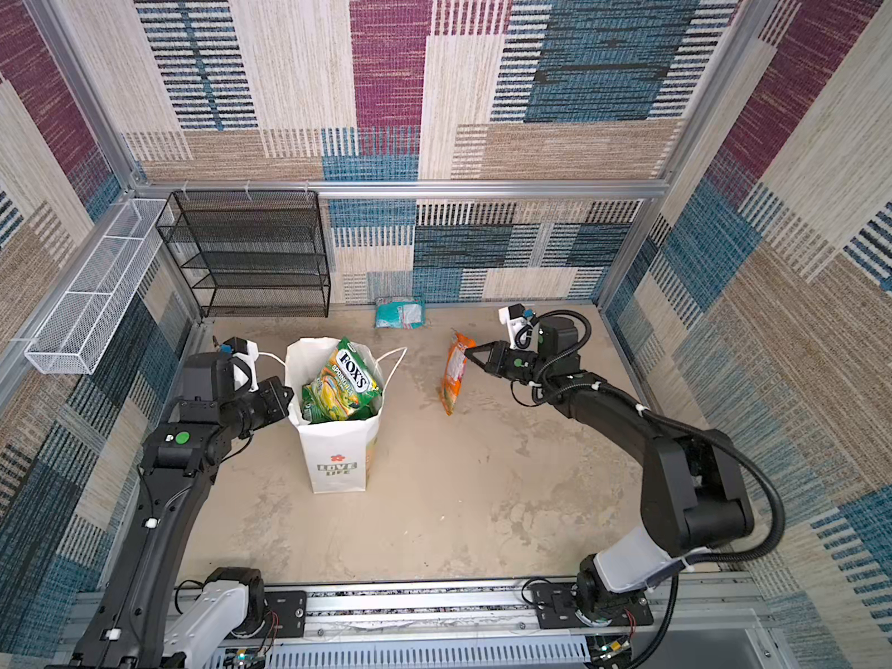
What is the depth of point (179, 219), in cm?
95.5
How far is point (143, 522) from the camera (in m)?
0.43
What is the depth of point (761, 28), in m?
0.75
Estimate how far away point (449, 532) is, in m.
0.84
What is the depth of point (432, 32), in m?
0.75
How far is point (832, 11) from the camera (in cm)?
62.5
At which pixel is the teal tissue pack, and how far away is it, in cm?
(387, 314), 118.7 cm
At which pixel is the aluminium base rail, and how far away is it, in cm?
(738, 629), 75.0 cm
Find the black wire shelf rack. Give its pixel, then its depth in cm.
(242, 253), 112.5 cm
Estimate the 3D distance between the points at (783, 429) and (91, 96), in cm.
137.1
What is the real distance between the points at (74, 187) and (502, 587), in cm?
109.1
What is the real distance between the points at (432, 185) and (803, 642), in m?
1.08
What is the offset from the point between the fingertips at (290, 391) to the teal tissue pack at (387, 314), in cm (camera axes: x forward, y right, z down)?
43.8, 17.5, -17.2
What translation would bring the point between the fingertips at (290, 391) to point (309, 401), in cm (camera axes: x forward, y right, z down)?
11.3, 1.3, 3.2
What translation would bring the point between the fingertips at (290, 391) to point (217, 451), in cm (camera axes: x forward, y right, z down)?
-24.3, -3.4, 4.7
